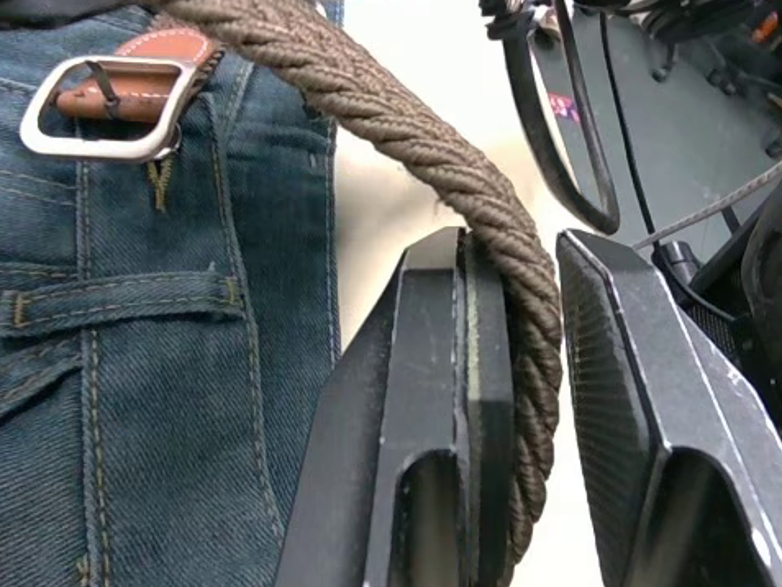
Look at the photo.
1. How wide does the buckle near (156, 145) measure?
roughly 0.047 metres
